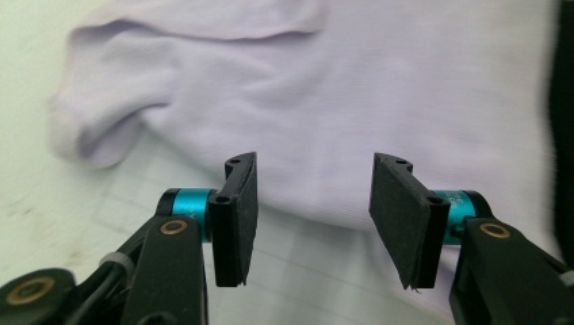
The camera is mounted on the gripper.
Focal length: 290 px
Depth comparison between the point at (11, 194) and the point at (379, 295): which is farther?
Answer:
It would be the point at (11, 194).
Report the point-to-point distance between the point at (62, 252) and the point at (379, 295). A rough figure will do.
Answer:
22 cm or so.
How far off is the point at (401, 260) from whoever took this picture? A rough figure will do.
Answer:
Around 8 cm.
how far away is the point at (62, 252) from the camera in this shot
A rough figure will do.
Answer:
I'd estimate 21 cm.
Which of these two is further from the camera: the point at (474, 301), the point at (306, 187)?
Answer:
The point at (306, 187) lies farther out.
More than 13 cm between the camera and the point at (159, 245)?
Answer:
No.
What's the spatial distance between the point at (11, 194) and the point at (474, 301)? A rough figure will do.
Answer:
That's roughly 30 cm.
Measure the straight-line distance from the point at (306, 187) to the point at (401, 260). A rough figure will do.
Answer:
Close to 12 cm.
